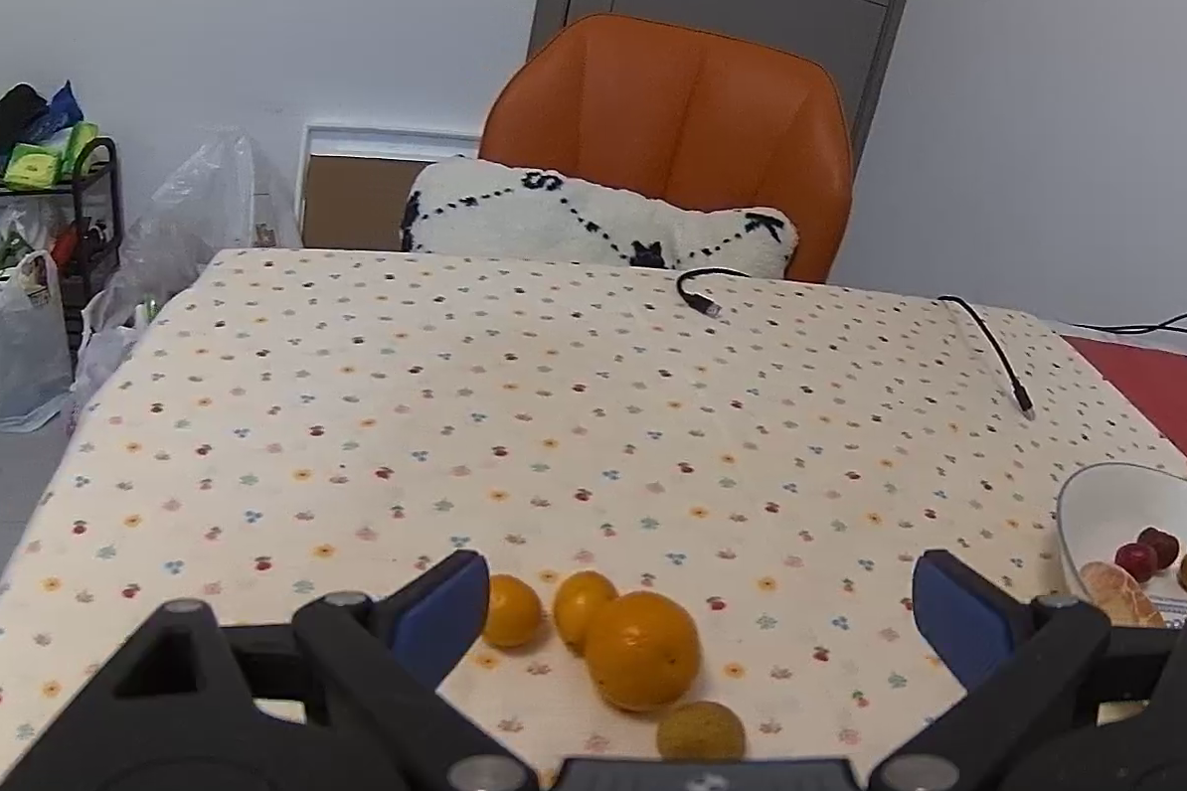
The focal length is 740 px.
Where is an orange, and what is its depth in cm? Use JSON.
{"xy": [643, 651], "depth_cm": 22.1}
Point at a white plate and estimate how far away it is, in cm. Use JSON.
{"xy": [1107, 503], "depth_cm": 36.7}
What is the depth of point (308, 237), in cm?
148.1
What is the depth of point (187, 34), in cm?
122.9
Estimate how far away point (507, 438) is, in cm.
34.6
